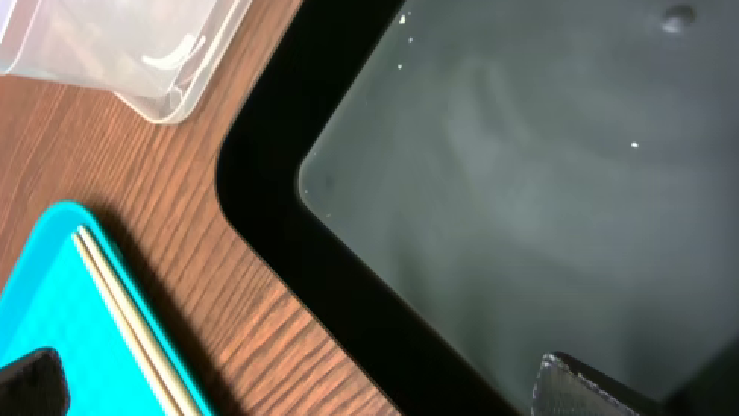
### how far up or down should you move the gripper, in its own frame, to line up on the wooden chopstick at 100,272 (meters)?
0.088m down

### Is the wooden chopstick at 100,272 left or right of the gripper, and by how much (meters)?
0.116m left

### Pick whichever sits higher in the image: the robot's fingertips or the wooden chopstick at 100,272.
the wooden chopstick at 100,272

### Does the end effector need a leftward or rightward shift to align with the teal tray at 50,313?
left

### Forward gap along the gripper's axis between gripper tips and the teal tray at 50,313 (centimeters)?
19.3cm

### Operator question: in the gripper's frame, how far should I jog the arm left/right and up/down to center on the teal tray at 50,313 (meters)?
0.167m left, 0.136m down

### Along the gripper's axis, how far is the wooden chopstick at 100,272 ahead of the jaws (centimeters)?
17.0cm

